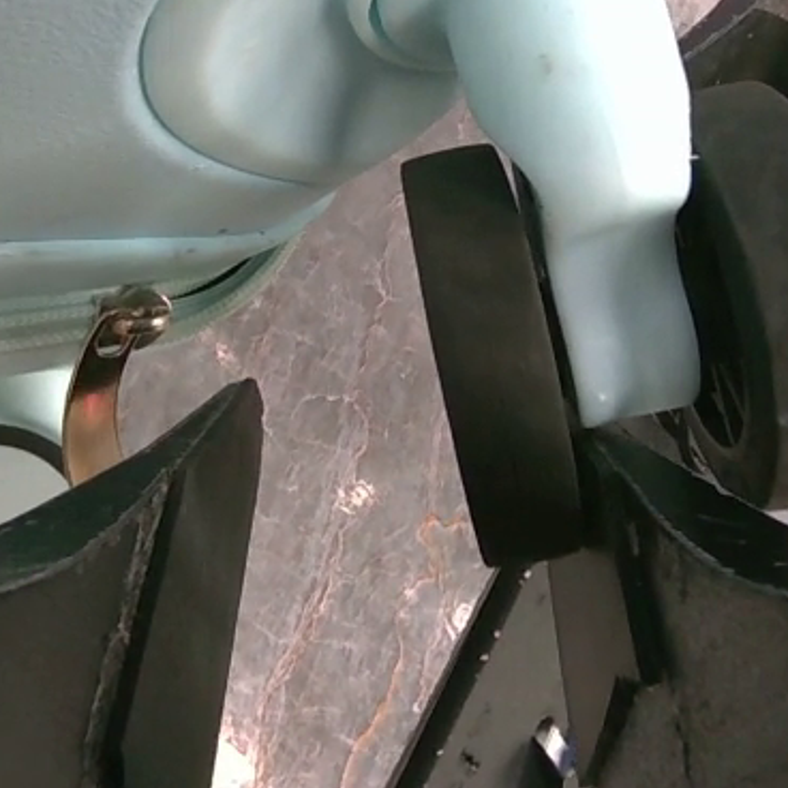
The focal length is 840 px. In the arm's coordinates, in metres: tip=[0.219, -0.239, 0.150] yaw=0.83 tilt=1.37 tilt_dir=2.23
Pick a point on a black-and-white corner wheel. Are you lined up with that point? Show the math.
Black-and-white corner wheel: at (485, 307)
Spot straight below the gripper: (92, 512)
Gap right in the picture ≈ -0.025 m, after correcting for the viewing angle (in raw pixels, the point is right of the landing spot)
Gap up in the picture ≈ -0.005 m, after correcting for the viewing angle (in raw pixels, the point is above the landing spot)
Picture right, in the arm's axes = (cos(yaw), sin(yaw)) = (cos(0.83), sin(0.83)) = (0.675, 0.738)
Picture up, in the arm's axes = (-sin(yaw), cos(yaw)) = (-0.738, 0.675)
Move = gap right × picture right + gap up × picture up = -0.025 × (0.675, 0.738) + (-0.005) × (-0.738, 0.675) = (-0.013, -0.022) m
New position = tip + move = (0.219, -0.239) + (-0.013, -0.022) = (0.206, -0.261) m
Length of the move = √((-0.013)² + (-0.022)²) = 0.026 m
Lined up (within 0.02 m)? 0.026 ≥ 0.02, so no
